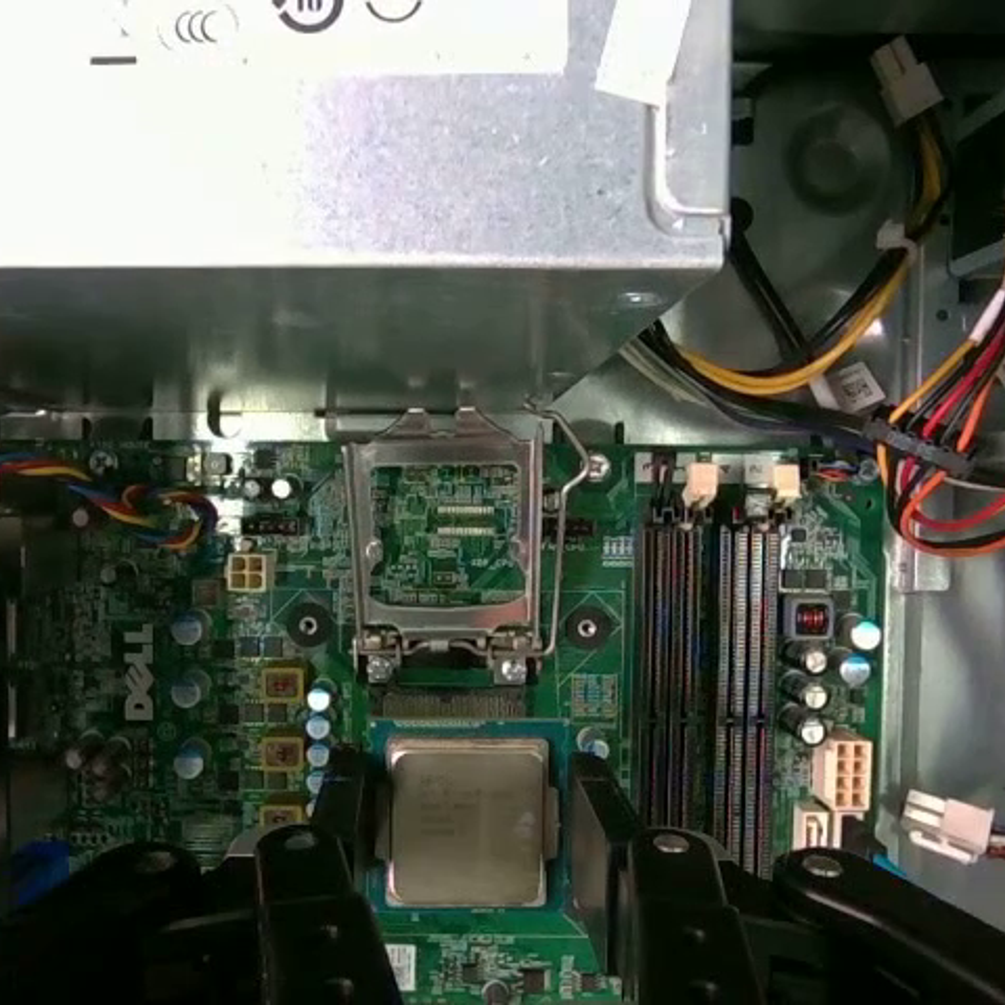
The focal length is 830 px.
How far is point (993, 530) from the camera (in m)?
0.219
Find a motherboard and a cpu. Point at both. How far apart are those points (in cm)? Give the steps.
Motherboard: pixel (189, 694), depth ≈ 21.9 cm
Cpu: pixel (470, 823), depth ≈ 15.4 cm
Gap across the image ≈ 7.2 cm
Depth gap = 21.9 − 15.4 = 6.5 cm
Distance = √(gap across the image² + depth gap²) = √(7.2² + 6.5²) = 9.7 cm
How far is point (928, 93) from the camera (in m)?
0.214
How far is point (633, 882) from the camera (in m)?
0.101
